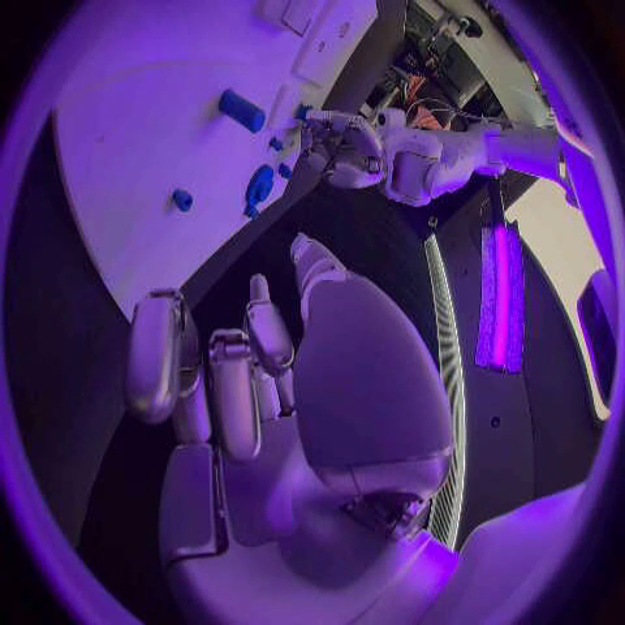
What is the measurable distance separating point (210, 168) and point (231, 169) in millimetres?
43

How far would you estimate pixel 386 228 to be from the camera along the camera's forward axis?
1688 mm

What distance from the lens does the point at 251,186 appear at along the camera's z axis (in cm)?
23.5

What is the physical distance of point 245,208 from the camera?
10.82 inches

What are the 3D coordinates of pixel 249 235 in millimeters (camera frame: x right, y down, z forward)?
(-142, -151, 399)

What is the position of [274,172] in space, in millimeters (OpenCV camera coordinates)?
(-63, -210, 287)

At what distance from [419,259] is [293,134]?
217.5 cm

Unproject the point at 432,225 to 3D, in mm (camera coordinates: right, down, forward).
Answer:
(1873, -1036, 2117)

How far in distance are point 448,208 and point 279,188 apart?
280.5cm

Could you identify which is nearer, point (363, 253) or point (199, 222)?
point (199, 222)

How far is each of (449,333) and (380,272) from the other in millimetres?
828

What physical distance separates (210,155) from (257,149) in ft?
0.313

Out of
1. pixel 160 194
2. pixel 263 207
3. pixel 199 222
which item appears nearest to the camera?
pixel 160 194

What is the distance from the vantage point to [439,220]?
6.743 feet

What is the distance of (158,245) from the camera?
124 mm

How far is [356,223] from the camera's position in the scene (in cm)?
142.7

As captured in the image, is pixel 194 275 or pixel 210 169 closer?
pixel 210 169

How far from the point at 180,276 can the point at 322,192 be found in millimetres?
1450

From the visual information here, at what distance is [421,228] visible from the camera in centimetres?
220.5

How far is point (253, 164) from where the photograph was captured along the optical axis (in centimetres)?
20.9

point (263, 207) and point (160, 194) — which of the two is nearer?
point (160, 194)

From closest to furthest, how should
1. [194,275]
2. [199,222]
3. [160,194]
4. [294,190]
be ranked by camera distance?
[160,194] < [199,222] < [194,275] < [294,190]

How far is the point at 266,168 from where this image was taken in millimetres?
237
